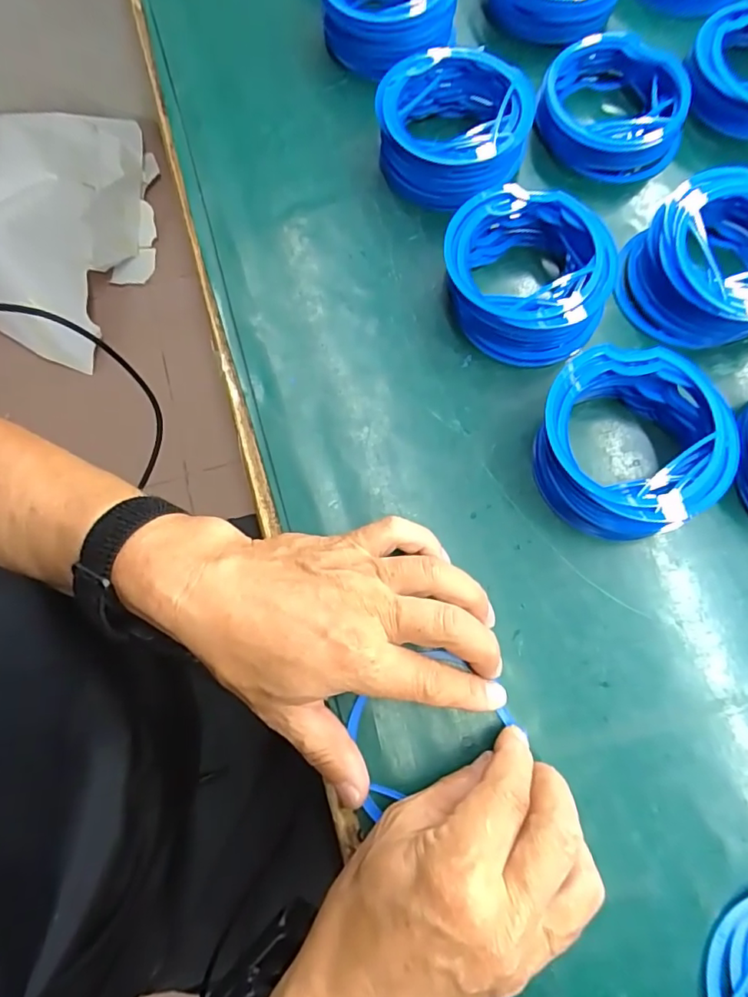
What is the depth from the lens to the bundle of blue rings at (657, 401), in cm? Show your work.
Edge pixels: (533, 444), (740, 444)
Actual size across the view: about 11.8 cm
Apparent size = 740 - 533 = 207 px
Focal length: about 530 px
Depth = focal length * actual size / apparent size = 530 * 11.8 / 207 = 30.2 cm
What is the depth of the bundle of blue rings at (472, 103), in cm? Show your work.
Edge pixels: (455, 47), (455, 211)
Actual size across the view: about 11.1 cm
Apparent size = 211 - 47 = 164 px
Depth = focal length * actual size / apparent size = 530 * 11.1 / 164 = 35.9 cm
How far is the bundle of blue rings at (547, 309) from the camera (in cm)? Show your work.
Edge pixels: (516, 183), (516, 367)
Actual size across the view: about 11.5 cm
Apparent size = 367 - 183 = 184 px
Depth = focal length * actual size / apparent size = 530 * 11.5 / 184 = 33.1 cm
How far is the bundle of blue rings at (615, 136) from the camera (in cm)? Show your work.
Edge pixels: (536, 109), (689, 108)
Actual size across the view: about 10.9 cm
Apparent size = sqrt((689 - 536)^2 + (109 - 108)^2) = 153 px
Depth = focal length * actual size / apparent size = 530 * 10.9 / 153 = 37.8 cm
